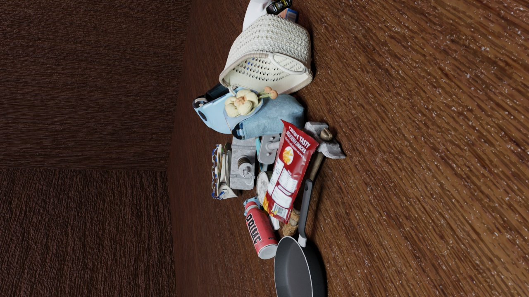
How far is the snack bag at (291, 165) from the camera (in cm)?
82.7
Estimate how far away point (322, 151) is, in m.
0.83
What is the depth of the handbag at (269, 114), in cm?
90.6
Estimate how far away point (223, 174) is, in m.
1.27
